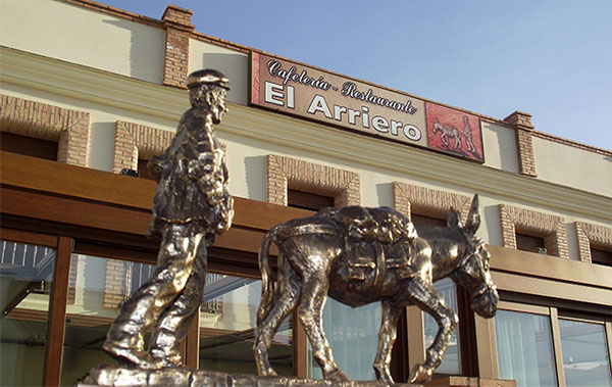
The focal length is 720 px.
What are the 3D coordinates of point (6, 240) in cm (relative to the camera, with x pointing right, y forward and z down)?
(-302, 729, 47)

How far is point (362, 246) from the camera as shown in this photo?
4.92 m

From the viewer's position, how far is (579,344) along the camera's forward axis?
1064 cm

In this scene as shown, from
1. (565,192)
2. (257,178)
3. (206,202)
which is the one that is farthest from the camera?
(565,192)

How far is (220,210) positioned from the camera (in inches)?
183

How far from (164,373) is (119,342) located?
36cm

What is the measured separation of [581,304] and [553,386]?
5.18ft

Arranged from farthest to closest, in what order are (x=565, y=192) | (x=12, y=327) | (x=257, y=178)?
(x=565, y=192) → (x=257, y=178) → (x=12, y=327)

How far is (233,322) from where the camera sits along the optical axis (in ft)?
27.7

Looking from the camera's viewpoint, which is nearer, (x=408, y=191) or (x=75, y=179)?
(x=75, y=179)

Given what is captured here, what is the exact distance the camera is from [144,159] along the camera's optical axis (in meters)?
13.0

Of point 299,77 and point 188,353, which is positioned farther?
point 299,77

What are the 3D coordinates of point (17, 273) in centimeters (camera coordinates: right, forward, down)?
(-294, 738, 81)

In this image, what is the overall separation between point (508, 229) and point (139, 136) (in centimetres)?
882

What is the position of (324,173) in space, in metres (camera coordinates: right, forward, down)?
(0.38, 14.55, -0.41)

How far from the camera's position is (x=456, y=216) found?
5762mm

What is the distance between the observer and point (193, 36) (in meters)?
13.9

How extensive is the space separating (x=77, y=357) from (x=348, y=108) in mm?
9181

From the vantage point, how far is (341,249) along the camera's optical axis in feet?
16.1

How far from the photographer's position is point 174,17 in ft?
44.6

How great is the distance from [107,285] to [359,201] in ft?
25.5

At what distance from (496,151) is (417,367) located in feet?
43.4

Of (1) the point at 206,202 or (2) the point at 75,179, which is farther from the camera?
(2) the point at 75,179
